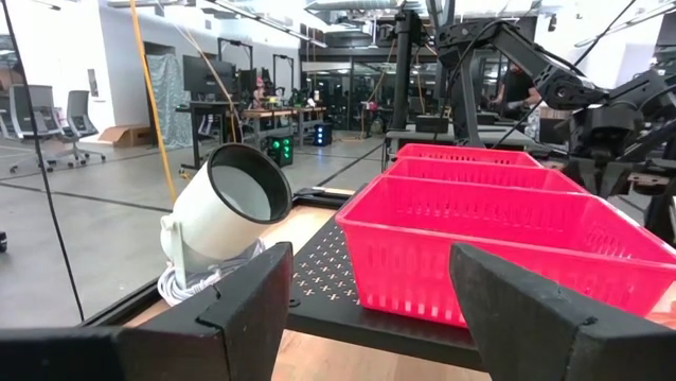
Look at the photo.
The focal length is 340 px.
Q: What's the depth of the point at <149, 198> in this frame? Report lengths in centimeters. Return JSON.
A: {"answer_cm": 358}
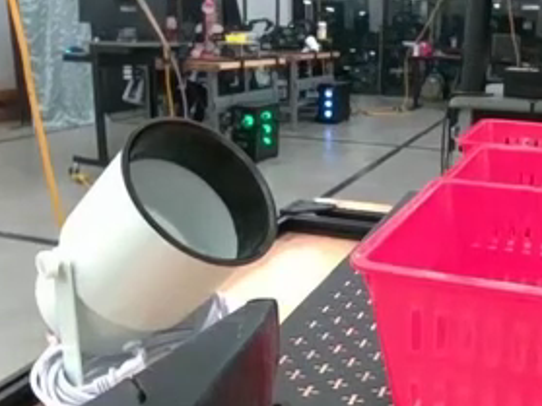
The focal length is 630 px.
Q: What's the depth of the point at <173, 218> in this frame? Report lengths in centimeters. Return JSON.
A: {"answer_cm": 46}
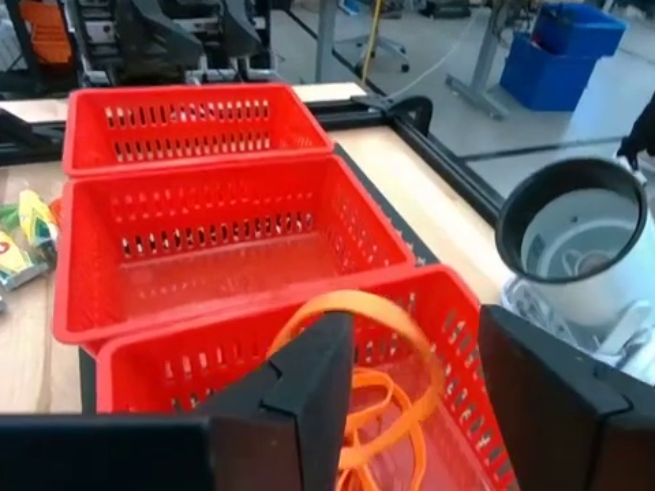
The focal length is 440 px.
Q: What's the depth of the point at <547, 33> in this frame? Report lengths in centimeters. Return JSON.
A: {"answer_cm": 301}
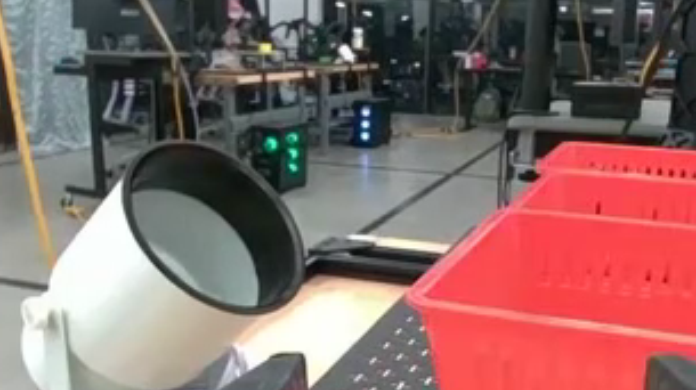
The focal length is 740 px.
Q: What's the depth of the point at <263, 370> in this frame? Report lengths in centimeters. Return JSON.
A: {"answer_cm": 10}
